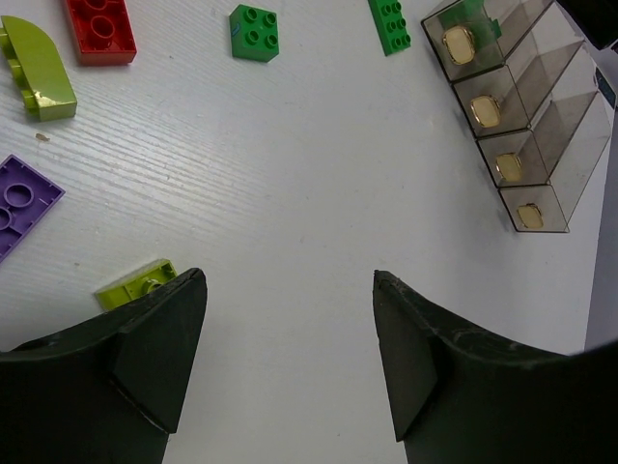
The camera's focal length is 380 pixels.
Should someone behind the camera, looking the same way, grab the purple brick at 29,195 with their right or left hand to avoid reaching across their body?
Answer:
Left.
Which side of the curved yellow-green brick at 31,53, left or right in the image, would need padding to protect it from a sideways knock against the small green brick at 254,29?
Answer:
Right.
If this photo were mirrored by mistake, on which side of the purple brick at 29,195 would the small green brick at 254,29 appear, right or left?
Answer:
Left.
